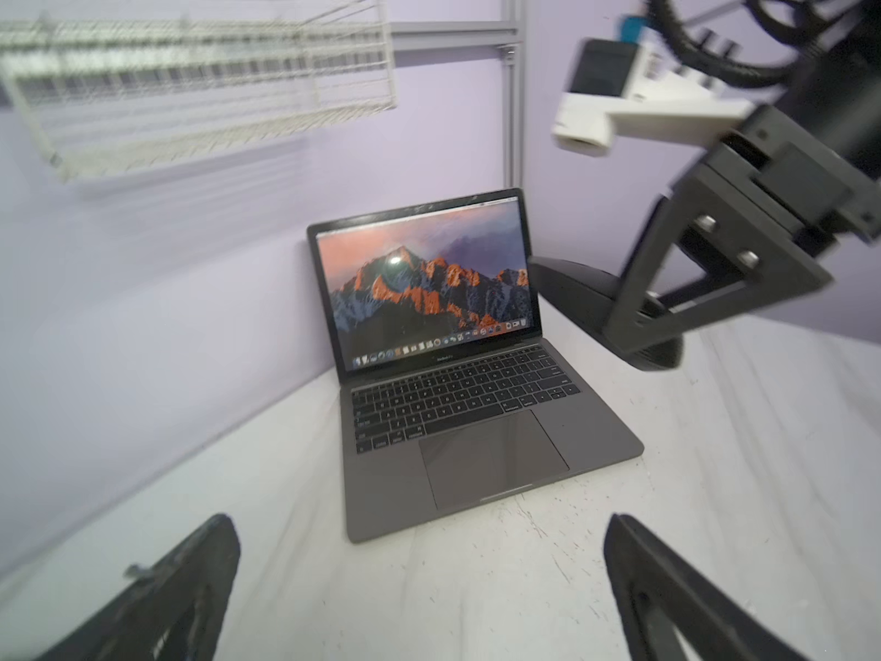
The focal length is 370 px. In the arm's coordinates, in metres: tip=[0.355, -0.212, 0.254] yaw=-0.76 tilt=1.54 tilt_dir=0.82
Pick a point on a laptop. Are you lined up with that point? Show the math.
Laptop: pixel (478, 412)
Where the gripper would land, going straight down: below the picture
Error right in the picture ≈ 0.033 m
Error up in the picture ≈ 0.283 m
Picture right, in the arm's axes = (cos(yaw), sin(yaw)) = (cos(-0.76), sin(-0.76)) = (0.725, -0.689)
Picture up, in the arm's axes = (-sin(yaw), cos(yaw)) = (0.689, 0.725)
Move = error right × picture right + error up × picture up = 0.033 × (0.725, -0.689) + 0.283 × (0.689, 0.725) = (0.219, 0.182) m
Target = tip + move = (0.355, -0.212) + (0.219, 0.182) = (0.574, -0.030) m
Length of the move = √(0.219² + 0.182²) = 0.285 m
Lined up (within 0.02 m)? 0.285 ≥ 0.02, so no
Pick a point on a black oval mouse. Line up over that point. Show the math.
Black oval mouse: pixel (576, 285)
Where the gripper would land, going straight down: below the picture
Error right in the picture ≈ 0.082 m
Error up in the picture ≈ 0.129 m
Picture right, in the arm's axes = (cos(yaw), sin(yaw)) = (cos(-0.76), sin(-0.76)) = (0.725, -0.689)
Picture up, in the arm's axes = (-sin(yaw), cos(yaw)) = (0.689, 0.725)
Move = error right × picture right + error up × picture up = 0.082 × (0.725, -0.689) + 0.129 × (0.689, 0.725) = (0.148, 0.037) m
Target = tip + move = (0.355, -0.212) + (0.148, 0.037) = (0.503, -0.175) m
Length of the move = √(0.148² + 0.037²) = 0.153 m
Lined up already (within 0.02 m)? 0.153 ≥ 0.02, so no
